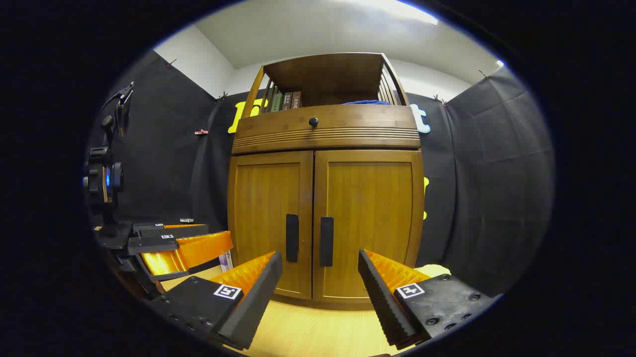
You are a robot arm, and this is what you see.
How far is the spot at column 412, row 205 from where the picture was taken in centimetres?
Around 34.5 cm.
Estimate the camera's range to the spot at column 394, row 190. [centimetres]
Around 35.9 cm.
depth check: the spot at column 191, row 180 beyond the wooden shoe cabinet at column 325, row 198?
Yes.
